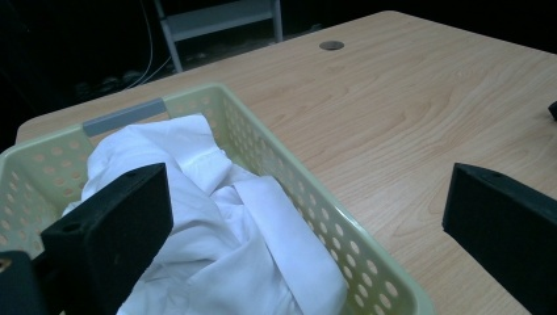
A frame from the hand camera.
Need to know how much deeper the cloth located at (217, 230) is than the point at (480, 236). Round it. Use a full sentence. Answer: Relative to the point at (480, 236), the cloth located at (217, 230) is further back by 11 cm.
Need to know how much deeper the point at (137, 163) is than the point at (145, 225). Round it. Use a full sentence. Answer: Relative to the point at (145, 225), the point at (137, 163) is further back by 15 cm.
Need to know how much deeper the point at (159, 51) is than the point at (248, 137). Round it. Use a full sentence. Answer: Relative to the point at (248, 137), the point at (159, 51) is further back by 156 cm.
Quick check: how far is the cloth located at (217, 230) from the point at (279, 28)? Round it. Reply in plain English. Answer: Straight-line distance, the cloth located at (217, 230) to the point at (279, 28): 198 cm.
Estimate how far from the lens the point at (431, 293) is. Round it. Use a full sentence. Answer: The image puts the point at (431, 293) at a depth of 22 cm.
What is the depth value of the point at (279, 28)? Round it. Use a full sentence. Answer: Seen from the camera, the point at (279, 28) lies at a depth of 193 cm.
